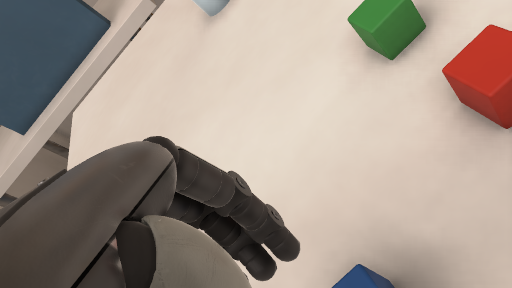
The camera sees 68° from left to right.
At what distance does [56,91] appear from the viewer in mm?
1167

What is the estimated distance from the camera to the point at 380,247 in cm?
21.6

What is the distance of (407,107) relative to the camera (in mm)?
250

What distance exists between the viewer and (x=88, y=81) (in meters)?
1.079

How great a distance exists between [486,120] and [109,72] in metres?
0.746

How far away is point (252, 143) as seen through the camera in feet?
1.130

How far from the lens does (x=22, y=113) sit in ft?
3.834

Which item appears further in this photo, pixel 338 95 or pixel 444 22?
pixel 338 95

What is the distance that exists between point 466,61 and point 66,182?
197mm

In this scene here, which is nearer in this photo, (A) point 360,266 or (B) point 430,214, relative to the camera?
(A) point 360,266

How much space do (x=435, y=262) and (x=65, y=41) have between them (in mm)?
1170

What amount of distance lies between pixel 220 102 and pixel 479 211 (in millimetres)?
287

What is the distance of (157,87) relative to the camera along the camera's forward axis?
57.0 centimetres

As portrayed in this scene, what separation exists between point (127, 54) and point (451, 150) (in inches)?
27.37

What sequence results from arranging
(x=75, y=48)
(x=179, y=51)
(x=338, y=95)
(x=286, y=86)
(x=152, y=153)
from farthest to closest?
(x=75, y=48)
(x=179, y=51)
(x=286, y=86)
(x=338, y=95)
(x=152, y=153)

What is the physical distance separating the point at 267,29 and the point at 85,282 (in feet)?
1.312

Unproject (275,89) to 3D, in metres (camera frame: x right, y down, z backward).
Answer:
(0.019, -0.052, -0.361)

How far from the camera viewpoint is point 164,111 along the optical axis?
1.675 ft

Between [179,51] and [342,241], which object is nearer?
[342,241]

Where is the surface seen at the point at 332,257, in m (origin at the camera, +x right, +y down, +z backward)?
(0.047, 0.070, -0.234)

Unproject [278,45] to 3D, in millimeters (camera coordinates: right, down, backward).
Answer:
(24, -103, -396)

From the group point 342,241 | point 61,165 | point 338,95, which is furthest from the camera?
point 61,165

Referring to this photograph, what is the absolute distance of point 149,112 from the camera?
54.4 cm
